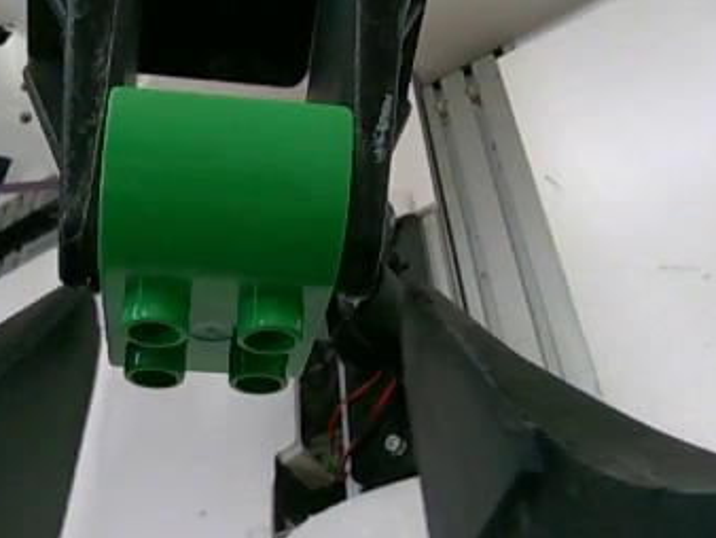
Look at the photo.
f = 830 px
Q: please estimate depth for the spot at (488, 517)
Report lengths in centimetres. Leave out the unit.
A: 9.0
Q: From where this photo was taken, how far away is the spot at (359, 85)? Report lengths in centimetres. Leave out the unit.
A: 12.1
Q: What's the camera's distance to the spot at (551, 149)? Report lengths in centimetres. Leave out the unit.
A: 59.4
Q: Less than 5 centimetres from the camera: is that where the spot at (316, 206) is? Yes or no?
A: No
